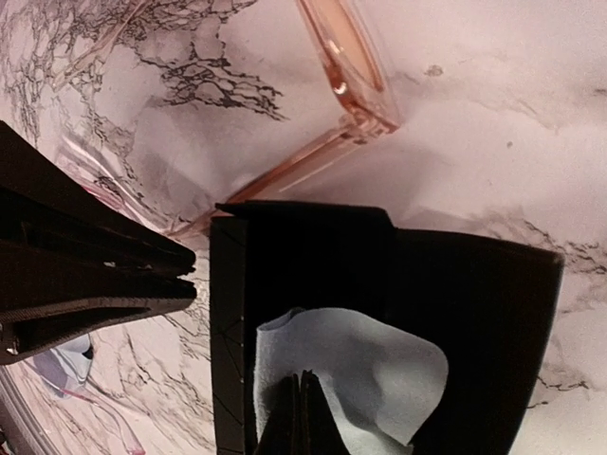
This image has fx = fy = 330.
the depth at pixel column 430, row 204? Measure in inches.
Around 3.8 in.
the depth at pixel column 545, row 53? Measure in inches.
Around 3.0 in.
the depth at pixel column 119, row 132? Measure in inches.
Around 5.8 in.
